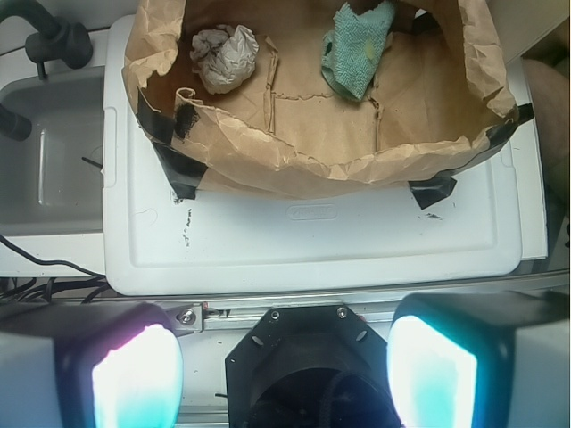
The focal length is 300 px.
Input: Which of the paper at column 225, row 57 and the bag at column 356, row 164 is at the greater distance from the camera?
a. the paper
b. the bag
Output: a.
Input: What depth would a depth sensor at the camera report for the spot at column 332, row 183?
a. 101 cm
b. 29 cm
c. 16 cm
d. 54 cm
Output: c.
Input: For this image, determine the depth of the spot at column 513, row 74.
a. 28 cm
b. 42 cm
Output: a.
Input: How far back from the lens is the white lid at column 312, row 241?
a. 27 cm
b. 48 cm
Output: a.
Input: Say how far the white lid at column 312, row 241 is from the paper at column 225, row 57.
a. 18 cm
b. 32 cm
Output: a.
